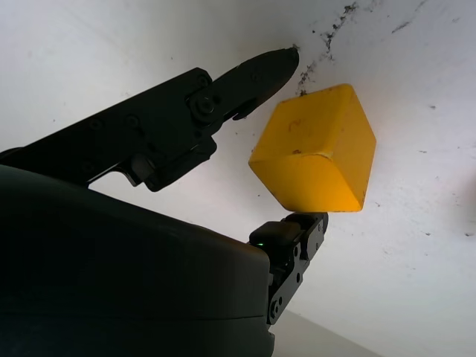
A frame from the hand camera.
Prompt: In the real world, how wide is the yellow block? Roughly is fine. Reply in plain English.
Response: The real width of the yellow block is roughly 7 centimeters.

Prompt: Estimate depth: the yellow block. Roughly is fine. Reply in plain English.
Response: From where the picture was taken, the yellow block is about 13 centimeters away.

